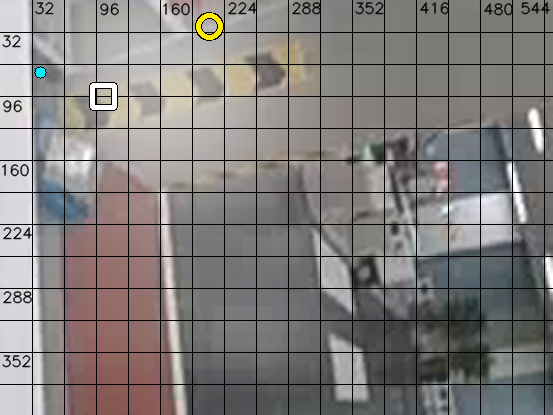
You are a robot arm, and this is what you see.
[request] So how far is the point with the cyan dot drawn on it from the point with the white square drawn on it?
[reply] 0.21 m or so.
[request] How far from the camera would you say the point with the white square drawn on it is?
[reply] About 2.34 m from the camera.
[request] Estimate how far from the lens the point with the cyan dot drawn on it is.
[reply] That's 2.32 m.
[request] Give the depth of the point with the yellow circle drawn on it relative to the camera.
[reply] Maybe 2.25 m.
